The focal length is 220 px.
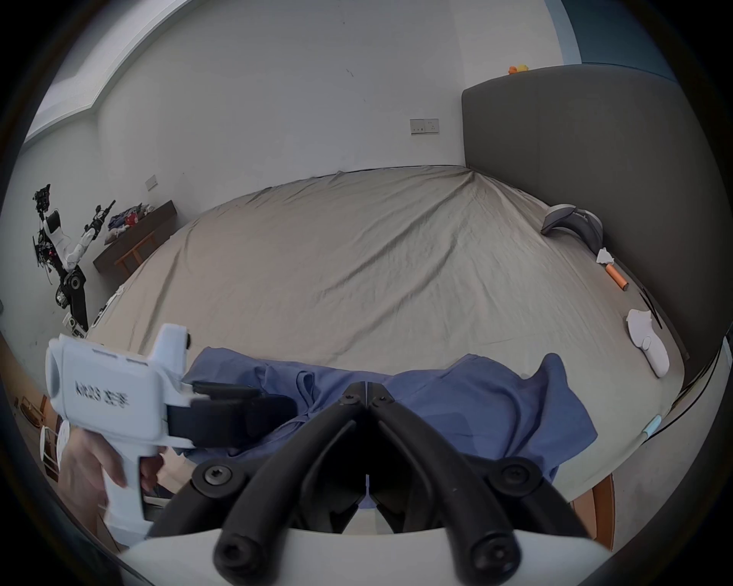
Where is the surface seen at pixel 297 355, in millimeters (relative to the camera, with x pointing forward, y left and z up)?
(265, 89, -81)

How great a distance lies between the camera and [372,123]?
1.023 meters

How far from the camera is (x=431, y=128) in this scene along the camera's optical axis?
1023mm

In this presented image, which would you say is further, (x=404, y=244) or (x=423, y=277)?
(x=404, y=244)

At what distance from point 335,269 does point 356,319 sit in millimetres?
137

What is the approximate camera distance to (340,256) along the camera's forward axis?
430mm

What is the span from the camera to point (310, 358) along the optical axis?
25.9 cm

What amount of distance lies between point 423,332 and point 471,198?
0.558m

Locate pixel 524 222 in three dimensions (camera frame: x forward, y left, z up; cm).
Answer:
(45.3, -41.7, 18.7)

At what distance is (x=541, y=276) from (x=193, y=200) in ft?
6.723

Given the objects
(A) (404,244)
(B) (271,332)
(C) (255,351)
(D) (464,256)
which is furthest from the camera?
(A) (404,244)

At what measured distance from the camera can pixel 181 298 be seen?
419 millimetres

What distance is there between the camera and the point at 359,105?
3.097ft

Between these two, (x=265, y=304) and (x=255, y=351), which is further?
(x=265, y=304)

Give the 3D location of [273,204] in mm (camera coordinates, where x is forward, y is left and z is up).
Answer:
(888, 429, 410)

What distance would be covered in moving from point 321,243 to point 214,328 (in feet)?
0.968

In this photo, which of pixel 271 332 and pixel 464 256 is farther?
pixel 464 256

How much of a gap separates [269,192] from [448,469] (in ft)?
4.709

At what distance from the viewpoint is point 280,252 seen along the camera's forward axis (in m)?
0.490

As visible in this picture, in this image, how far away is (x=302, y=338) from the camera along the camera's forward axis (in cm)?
28.5

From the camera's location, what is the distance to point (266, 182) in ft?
4.053

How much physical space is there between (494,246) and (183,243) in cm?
123.9

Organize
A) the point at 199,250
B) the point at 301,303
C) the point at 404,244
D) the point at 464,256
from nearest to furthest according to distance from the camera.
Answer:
the point at 301,303 → the point at 464,256 → the point at 404,244 → the point at 199,250
